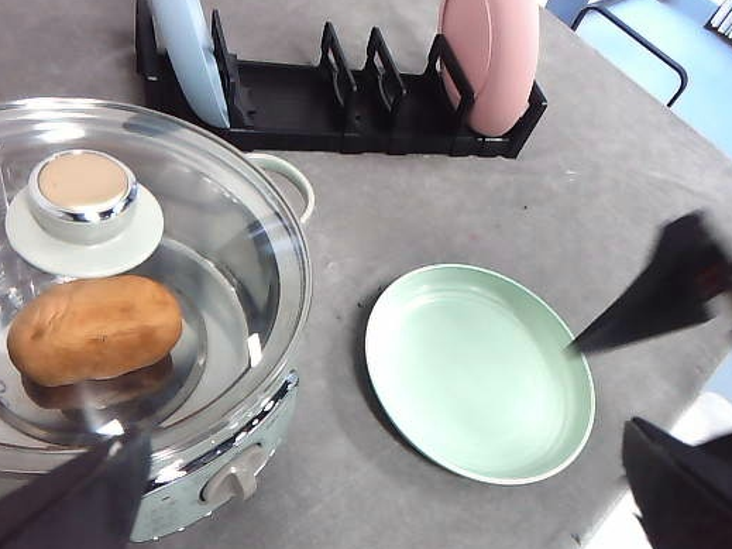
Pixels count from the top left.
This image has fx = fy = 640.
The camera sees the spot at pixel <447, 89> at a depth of 72.5 cm.
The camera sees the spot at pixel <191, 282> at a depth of 47.9 cm.
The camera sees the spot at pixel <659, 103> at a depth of 93.5 cm.
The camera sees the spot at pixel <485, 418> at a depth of 52.4 cm.
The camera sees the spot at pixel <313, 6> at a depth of 83.6 cm.
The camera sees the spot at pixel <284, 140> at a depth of 64.3 cm.
